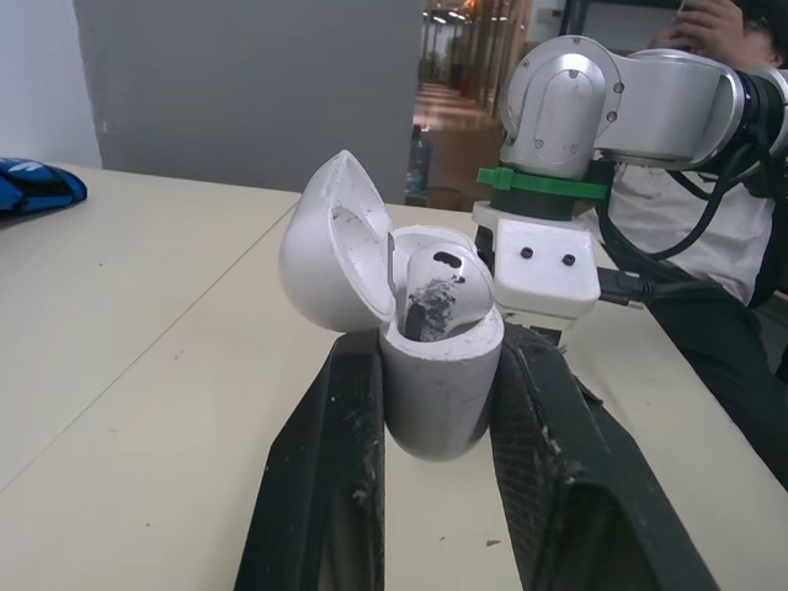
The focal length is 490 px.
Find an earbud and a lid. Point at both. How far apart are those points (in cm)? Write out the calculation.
Earbud: at (450, 283), depth ~ 7.8 cm
Lid: at (337, 245), depth ~ 7.2 cm
Difference across the image ~ 1.8 cm
Depth difference = 7.8 - 7.2 = 0.6 cm
Distance = sqrt(difference across the image**2 + depth difference**2) = sqrt(1.8**2 + 0.6**2) = 1.9 cm
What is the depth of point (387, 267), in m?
0.08
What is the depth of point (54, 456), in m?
0.23
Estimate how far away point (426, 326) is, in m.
0.08
